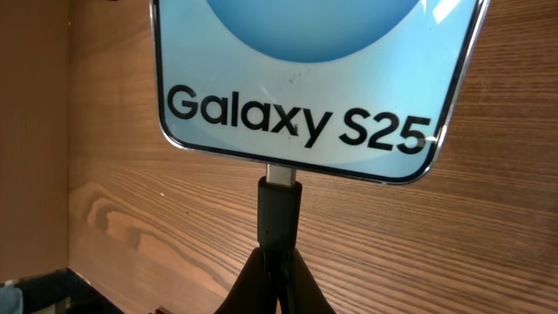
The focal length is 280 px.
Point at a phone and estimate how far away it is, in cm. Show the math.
Pixel: (309, 84)
Edges: (158, 92), (458, 92)
Apparent size = 458 − 158 = 300 px
Actual size ≈ 6.8 cm
Depth = focal length × actual size ÷ apparent size = 280 × 6.8 ÷ 300 = 6.3 cm
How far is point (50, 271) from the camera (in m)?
0.692
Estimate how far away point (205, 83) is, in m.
0.068
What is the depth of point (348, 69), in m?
0.061
